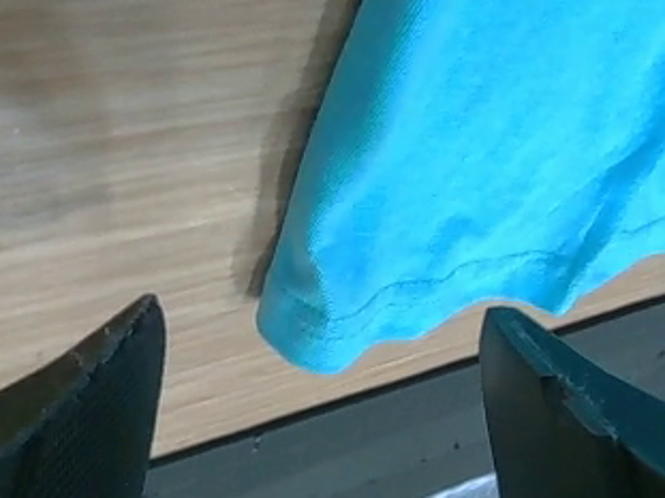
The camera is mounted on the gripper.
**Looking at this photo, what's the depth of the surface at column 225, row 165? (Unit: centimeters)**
17 cm

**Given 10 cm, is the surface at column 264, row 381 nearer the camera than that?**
no

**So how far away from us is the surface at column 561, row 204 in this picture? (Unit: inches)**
9 in

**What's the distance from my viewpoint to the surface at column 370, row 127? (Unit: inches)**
6 in

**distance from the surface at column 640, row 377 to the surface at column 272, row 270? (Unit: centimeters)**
25 cm

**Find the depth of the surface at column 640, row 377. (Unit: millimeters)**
385 mm

